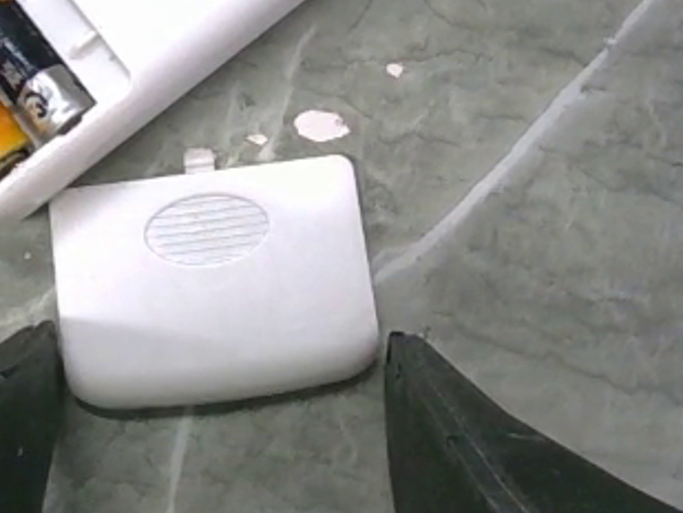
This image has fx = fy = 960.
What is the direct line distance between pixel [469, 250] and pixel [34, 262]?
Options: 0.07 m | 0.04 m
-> 0.07 m
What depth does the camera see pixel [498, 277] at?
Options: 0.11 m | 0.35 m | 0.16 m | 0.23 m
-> 0.16 m
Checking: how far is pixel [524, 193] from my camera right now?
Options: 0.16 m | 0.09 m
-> 0.16 m
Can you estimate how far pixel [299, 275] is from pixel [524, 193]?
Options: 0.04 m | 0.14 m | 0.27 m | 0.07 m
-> 0.04 m
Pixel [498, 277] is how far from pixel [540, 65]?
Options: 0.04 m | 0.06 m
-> 0.04 m
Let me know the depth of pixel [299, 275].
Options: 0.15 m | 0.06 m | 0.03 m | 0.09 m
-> 0.15 m
